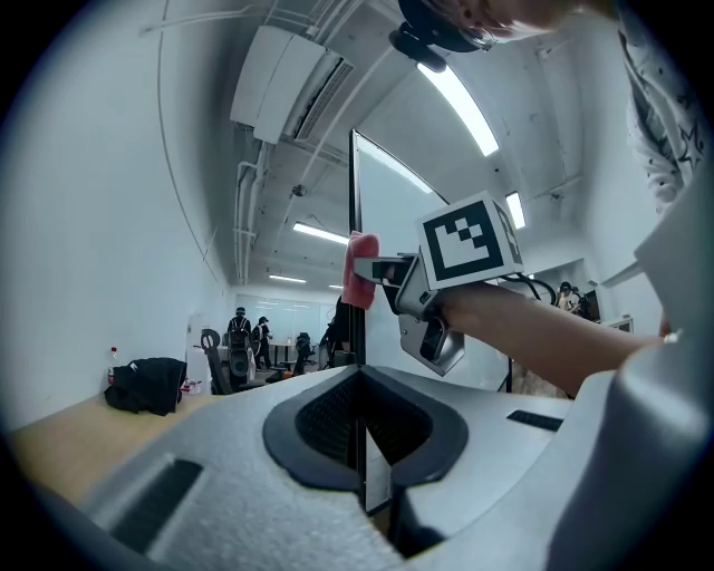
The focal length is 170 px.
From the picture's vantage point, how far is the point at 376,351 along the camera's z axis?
24.6 cm

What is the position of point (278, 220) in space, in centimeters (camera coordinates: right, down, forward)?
(-166.7, -130.6, 328.3)

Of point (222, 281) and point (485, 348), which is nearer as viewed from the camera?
point (485, 348)

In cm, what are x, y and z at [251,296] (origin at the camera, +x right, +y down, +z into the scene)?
(-252.5, 35.4, 365.9)

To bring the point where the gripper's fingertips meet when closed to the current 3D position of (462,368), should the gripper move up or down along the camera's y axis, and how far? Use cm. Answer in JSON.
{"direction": "down", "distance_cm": 18.9}

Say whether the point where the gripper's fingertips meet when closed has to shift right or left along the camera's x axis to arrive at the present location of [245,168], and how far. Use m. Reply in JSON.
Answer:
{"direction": "left", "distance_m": 1.306}

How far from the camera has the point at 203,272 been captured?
204.7 centimetres

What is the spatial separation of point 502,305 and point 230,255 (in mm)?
4629

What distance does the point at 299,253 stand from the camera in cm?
435.7

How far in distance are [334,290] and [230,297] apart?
102.30 inches

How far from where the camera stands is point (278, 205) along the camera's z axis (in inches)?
115.43

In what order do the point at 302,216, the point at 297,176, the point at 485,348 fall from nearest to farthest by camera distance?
the point at 485,348 < the point at 297,176 < the point at 302,216

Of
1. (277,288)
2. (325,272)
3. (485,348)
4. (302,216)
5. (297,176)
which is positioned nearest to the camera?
(485,348)

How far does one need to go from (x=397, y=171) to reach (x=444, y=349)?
0.513 meters

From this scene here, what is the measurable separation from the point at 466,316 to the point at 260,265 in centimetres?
469.3

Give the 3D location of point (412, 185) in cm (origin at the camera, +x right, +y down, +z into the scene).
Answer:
(18.1, -31.3, 49.1)

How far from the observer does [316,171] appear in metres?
2.310

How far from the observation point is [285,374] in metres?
2.235

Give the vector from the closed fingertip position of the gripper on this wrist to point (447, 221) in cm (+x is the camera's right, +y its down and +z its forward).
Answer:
(6.4, -10.1, 1.0)

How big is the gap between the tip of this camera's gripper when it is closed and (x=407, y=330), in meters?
0.083

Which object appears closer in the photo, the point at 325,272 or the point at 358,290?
the point at 358,290

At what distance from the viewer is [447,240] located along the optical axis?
120 mm

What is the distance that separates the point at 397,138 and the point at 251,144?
1.746 meters

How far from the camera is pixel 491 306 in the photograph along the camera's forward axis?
0.388 ft

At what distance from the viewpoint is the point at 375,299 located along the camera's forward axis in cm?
27.1

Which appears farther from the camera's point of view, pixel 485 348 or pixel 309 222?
pixel 309 222

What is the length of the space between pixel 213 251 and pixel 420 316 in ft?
11.200
